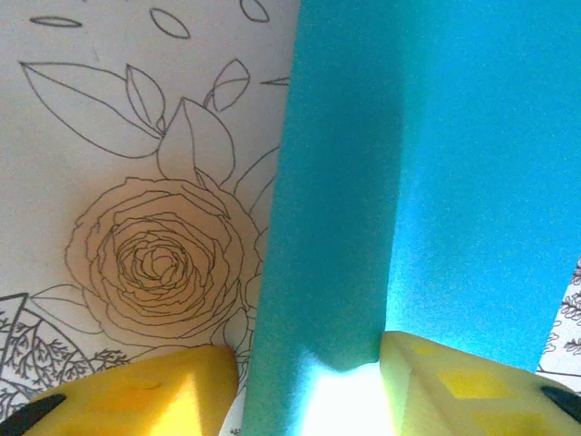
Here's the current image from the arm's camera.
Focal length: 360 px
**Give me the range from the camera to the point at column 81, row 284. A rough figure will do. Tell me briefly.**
It's roughly 8 cm from the lens.

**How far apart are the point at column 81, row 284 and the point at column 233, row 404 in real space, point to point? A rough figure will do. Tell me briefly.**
About 5 cm apart.

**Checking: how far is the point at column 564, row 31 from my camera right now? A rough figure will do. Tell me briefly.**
It's roughly 8 cm from the lens.

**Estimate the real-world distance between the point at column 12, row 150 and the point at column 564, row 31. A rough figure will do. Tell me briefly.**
12 cm

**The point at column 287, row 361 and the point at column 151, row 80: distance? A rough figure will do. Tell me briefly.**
That's roughly 7 cm.

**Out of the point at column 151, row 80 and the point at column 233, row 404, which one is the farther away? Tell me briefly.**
The point at column 233, row 404 is more distant.

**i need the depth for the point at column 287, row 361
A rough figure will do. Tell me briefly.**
Its depth is about 9 cm.

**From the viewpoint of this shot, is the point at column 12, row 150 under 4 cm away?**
No.

